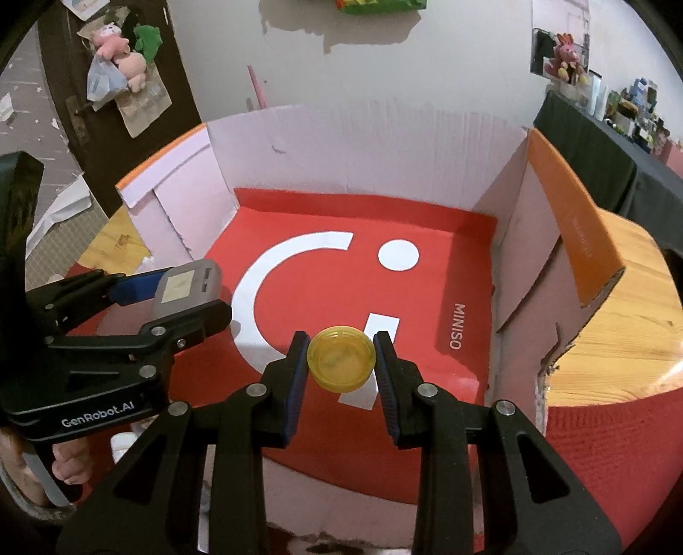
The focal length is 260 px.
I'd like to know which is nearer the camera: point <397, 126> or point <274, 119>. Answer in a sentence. Of point <397, 126> and point <274, 119>, the shallower in depth is point <397, 126>.
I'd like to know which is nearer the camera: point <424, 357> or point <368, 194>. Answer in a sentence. Of point <424, 357> and point <368, 194>, the shallower in depth is point <424, 357>.
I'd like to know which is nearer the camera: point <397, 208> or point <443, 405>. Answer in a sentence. Of point <397, 208> and point <443, 405>, the shallower in depth is point <443, 405>.
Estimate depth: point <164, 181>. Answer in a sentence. Point <164, 181> has a depth from the camera of 17.7 centimetres.
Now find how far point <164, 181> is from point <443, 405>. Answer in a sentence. From point <443, 405> to point <164, 181> it is 23.9 centimetres.
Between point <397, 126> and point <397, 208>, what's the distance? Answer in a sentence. Going straight from point <397, 126> to point <397, 208> covers 7.1 centimetres.
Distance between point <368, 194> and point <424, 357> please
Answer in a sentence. Going straight from point <368, 194> to point <424, 357> covers 13.7 centimetres.
